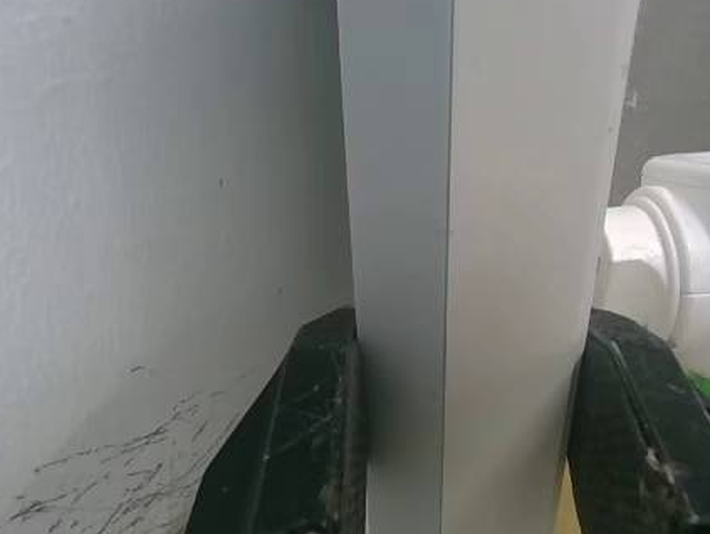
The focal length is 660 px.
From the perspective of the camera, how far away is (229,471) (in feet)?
0.220

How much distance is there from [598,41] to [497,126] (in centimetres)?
1.3

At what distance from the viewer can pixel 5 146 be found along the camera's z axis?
0.075 metres

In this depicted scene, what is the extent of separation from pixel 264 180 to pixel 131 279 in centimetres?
2.8

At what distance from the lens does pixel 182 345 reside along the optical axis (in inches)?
4.07

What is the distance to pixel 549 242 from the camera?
71 mm

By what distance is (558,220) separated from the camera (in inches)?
2.76

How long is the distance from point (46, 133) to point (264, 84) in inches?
1.39

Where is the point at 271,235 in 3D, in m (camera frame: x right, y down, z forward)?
(-0.014, -0.005, 0.114)

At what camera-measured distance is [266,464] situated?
0.066m

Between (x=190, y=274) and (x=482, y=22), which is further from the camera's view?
(x=190, y=274)

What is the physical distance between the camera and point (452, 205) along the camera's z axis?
68 millimetres

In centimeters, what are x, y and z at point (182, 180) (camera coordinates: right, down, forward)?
(-2.4, -1.2, 9.6)

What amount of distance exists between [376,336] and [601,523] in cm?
3.3

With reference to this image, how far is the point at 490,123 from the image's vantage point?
0.066 m

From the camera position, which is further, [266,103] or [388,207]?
[266,103]

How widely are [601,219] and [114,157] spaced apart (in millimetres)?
60

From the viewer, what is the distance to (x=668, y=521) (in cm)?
5.8

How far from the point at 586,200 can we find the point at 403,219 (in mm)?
20

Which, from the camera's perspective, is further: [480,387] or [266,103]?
[266,103]

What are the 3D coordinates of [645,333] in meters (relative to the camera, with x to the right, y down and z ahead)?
(0.035, 0.008, 0.078)
